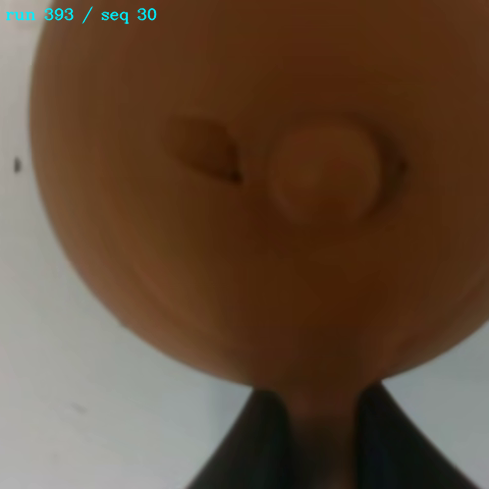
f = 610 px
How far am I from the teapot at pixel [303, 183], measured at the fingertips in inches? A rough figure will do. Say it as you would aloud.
two inches
